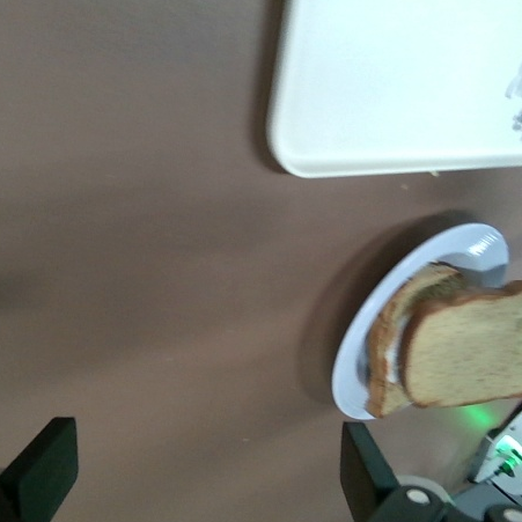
Question: Which way along the left-right axis of the frame is the plate near (x=475, y=247) from the hand? Return JSON.
Answer: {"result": "right"}

Question: Looking across the image horizontally, which side of the gripper fingers is the slice on? Return JSON.
Answer: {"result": "right"}

Question: Ignoring left and right, is the plate near (x=475, y=247) up or down from the slice in the picture? Return JSON.
Answer: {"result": "up"}

